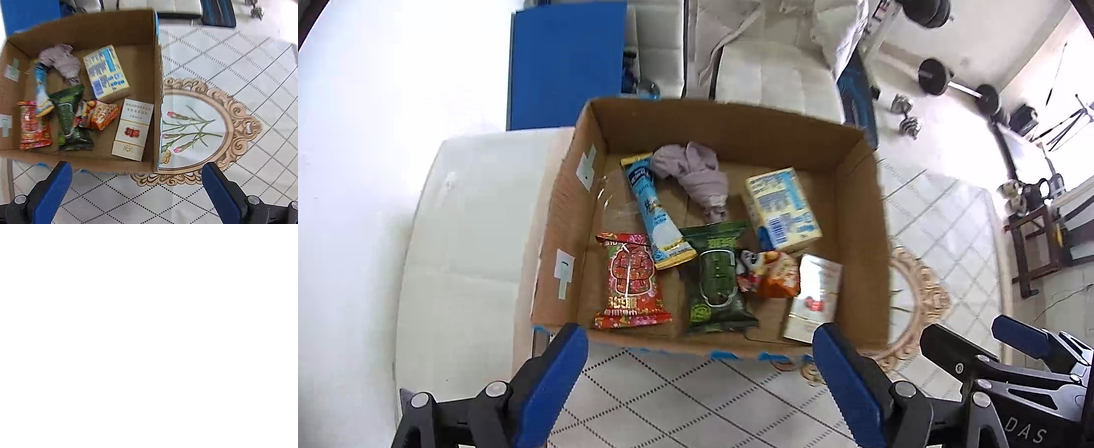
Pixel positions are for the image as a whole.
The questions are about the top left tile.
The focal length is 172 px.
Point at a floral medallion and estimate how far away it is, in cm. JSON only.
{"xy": [193, 127], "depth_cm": 31.4}
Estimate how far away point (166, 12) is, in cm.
69.7
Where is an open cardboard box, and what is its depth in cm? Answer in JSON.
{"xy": [81, 29], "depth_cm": 28.8}
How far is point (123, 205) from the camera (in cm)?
30.4
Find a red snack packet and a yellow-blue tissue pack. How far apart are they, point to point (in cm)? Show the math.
Red snack packet: at (32, 126), depth ≈ 30.9 cm
Yellow-blue tissue pack: at (105, 73), depth ≈ 28.9 cm
Gap across the image ≈ 18.5 cm
Depth gap = 30.9 − 28.9 = 2.0 cm
Total distance = √(gap across the image² + depth gap²) = √(18.5² + 2.0²) = 18.6 cm
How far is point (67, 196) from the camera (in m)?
0.318
